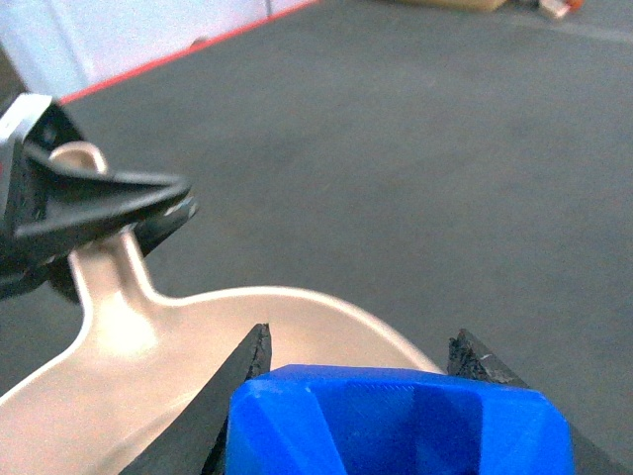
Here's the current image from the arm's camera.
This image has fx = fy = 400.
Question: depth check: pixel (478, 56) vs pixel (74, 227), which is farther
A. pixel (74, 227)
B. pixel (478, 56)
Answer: B

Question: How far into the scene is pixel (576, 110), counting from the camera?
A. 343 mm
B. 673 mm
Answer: B

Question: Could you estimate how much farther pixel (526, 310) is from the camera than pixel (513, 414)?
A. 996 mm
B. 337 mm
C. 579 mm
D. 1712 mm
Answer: B

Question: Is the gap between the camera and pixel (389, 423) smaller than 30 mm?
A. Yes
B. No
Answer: B

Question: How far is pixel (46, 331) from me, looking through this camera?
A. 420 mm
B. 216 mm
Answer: A

